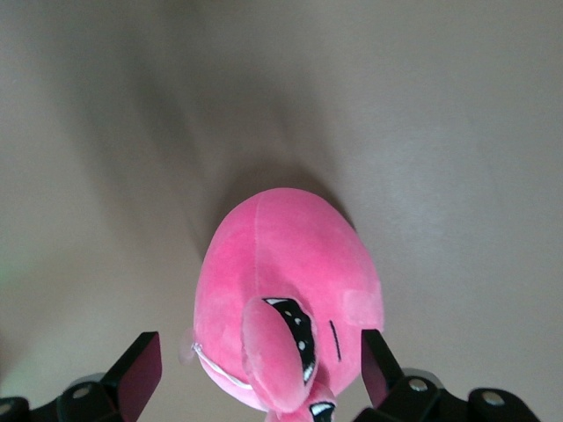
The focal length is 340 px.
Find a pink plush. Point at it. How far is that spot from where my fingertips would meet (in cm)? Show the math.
Where the fingertips would meet: at (261, 336), depth ≈ 16.4 cm
Pink plush: at (288, 294), depth ≈ 22.1 cm
Forward = object depth − fingertip depth = 22.1 − 16.4 = 5.7 cm
Right of the fingertips ≈ 1.4 cm
Down from the fingertips ≈ -0.6 cm
Straight-line distance = √(forward² + right² + down²) = √(5.7² + 1.4² + (-0.6)²) = 5.9 cm
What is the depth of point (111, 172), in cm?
36.4
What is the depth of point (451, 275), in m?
0.332
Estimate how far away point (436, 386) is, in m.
0.104
